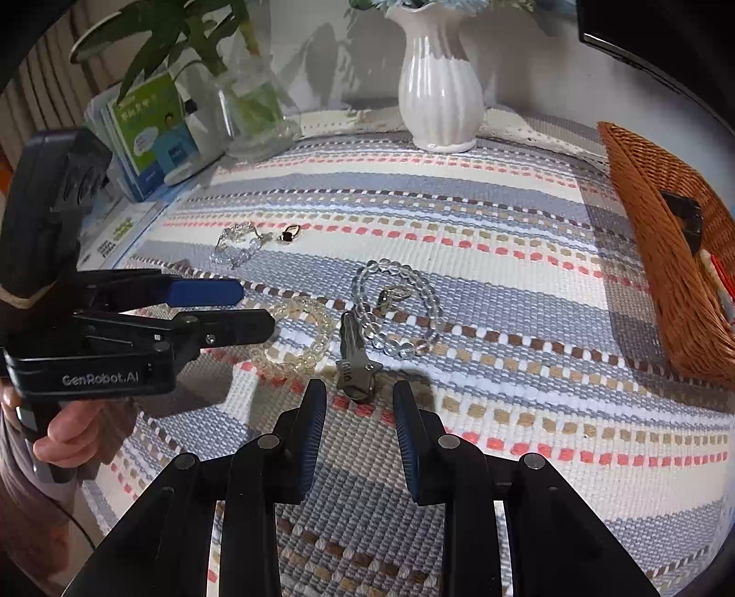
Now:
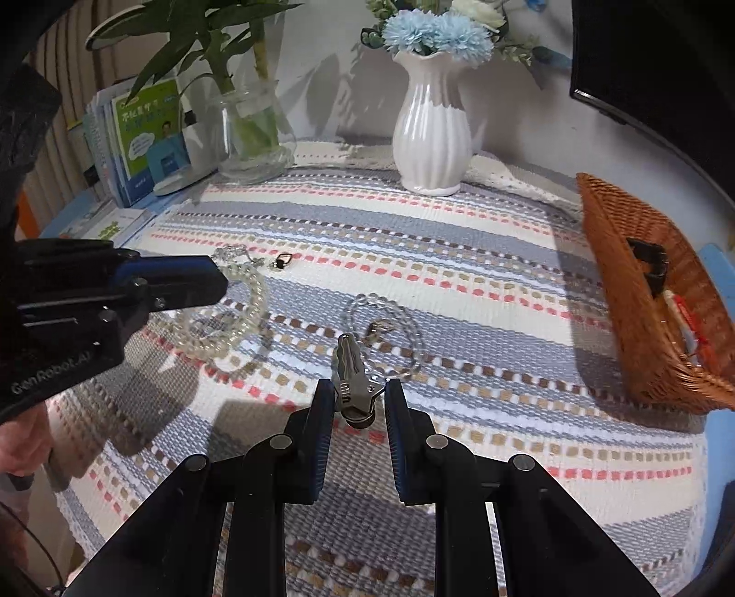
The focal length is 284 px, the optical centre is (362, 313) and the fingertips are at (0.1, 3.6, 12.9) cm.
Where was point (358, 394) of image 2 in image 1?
[358, 373]
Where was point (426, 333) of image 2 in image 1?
[445, 299]
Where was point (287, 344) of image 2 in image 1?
[296, 320]
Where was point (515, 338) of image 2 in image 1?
[544, 301]
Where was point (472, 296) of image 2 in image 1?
[495, 255]
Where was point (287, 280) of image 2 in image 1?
[295, 253]
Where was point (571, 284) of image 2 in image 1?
[602, 241]
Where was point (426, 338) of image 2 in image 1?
[445, 304]
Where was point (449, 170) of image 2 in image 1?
[461, 124]
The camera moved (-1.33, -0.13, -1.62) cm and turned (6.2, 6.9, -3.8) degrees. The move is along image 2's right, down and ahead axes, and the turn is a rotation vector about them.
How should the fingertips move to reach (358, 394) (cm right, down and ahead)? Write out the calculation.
Match in image 1: (358, 373)
Lens distortion: small
With the camera's turn undone = (358, 373) rotated by (-6.2, -6.9, 3.8) degrees = (318, 405)
Disparity in x = 318 - 358 = -40 px
Pixels from centre = 318 - 362 = -44 px
Depth = (focal length · move right - pixels from centre · move ahead) / disparity = (284 · (-1.33) - (-44) · (-1.62)) / (-40) = (-377.72 - 71.28) / (-40) = -449 / (-40) = 11.2 cm
Right of the camera = (x - centre x) · depth / focal length = (358 - 362) · 11.2 / 284 = -0.2 cm
Down from the camera = (y - centre y) · depth / focal length = (394 - 313) · 11.2 / 284 = 3.2 cm
Offset = (right, down, depth) - fingertips = (-0.2, 3.2, 11.2) - (0.1, 3.6, 12.9) = (-0.3, -0.4, -1.7) cm
Would the fingertips close on that exact spot? yes
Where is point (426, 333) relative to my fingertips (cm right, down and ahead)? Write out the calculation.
Match in image 1: (445, 299)
Lens distortion: small
With the camera's turn undone = (445, 299) rotated by (-6.2, -6.9, 3.8) degrees = (409, 334)
Disparity in x = 409 - 426 = -17 px
Pixels from centre = 409 - 362 = 47 px
Depth = (focal length · move right - pixels from centre · move ahead) / disparity = (284 · (-1.33) - 47 · (-1.62)) / (-17) = (-377.72 - (-76.14)) / (-17) = -301.58 / (-17) = 17.7 cm
Right of the camera = (x - centre x) · depth / focal length = (426 - 362) · 17.7 / 284 = 4.0 cm
Down from the camera = (y - centre y) · depth / focal length = (333 - 313) · 17.7 / 284 = 1.2 cm
Offset = (right, down, depth) - fingertips = (4.0, 1.2, 17.7) - (0.1, 3.6, 12.9) = (3.9, -2.4, 4.8) cm
Would the fingertips close on that exact spot? no
